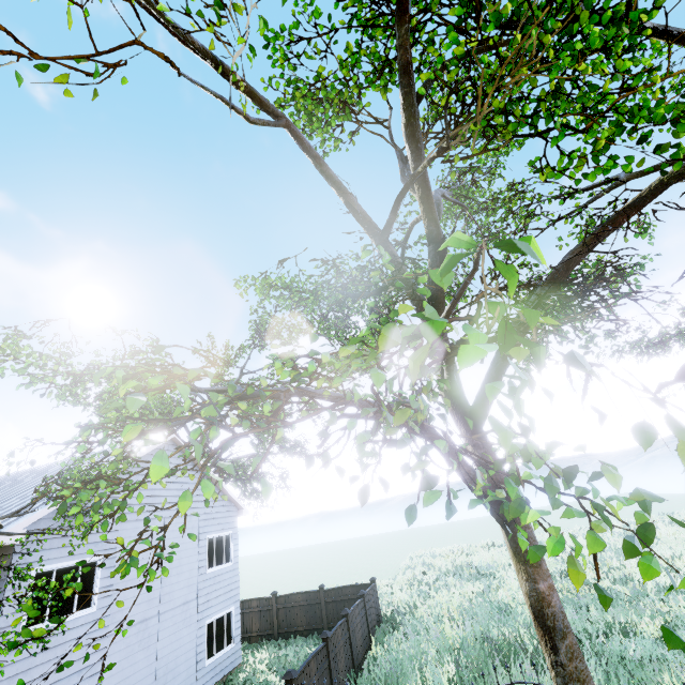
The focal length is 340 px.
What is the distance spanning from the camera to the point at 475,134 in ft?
16.3

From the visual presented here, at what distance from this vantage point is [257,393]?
682cm

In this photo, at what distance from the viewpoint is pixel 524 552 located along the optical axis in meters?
5.28

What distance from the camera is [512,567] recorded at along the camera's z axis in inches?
898

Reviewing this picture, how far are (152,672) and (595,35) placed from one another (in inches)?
710

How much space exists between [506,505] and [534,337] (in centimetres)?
138

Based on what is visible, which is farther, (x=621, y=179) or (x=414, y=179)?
(x=621, y=179)

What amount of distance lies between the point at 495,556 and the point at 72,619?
86.2 feet

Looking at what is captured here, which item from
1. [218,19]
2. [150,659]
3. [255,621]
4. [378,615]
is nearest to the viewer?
[218,19]

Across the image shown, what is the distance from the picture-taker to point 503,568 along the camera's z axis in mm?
22797

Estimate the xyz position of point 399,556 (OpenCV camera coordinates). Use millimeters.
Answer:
(6494, 24217, 38844)

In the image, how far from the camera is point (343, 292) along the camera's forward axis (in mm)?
9320

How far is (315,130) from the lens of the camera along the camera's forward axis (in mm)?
6703

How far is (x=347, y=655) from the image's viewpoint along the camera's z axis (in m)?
11.6

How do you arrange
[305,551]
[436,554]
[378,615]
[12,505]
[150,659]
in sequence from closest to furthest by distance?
[12,505], [150,659], [378,615], [436,554], [305,551]

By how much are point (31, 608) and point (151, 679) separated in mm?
10065

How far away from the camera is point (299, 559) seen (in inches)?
2092

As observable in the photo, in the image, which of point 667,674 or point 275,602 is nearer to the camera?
point 667,674

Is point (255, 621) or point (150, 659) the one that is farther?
point (255, 621)

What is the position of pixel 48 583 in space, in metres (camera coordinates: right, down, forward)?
(-7.75, 6.37, 9.04)

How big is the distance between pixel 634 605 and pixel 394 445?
17.5 metres

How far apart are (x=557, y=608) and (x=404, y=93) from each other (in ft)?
27.6

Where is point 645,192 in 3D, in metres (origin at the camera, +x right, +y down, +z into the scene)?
(4.32, -2.14, 4.88)
